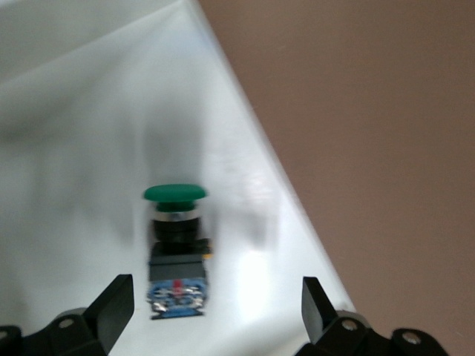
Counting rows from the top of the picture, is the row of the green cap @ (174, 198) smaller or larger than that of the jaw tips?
Smaller
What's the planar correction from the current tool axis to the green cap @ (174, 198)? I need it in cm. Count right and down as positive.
-3.3, -4.3
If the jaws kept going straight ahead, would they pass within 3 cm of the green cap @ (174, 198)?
No
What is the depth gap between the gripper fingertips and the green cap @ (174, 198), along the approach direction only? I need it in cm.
3.5
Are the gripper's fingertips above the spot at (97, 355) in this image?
Yes
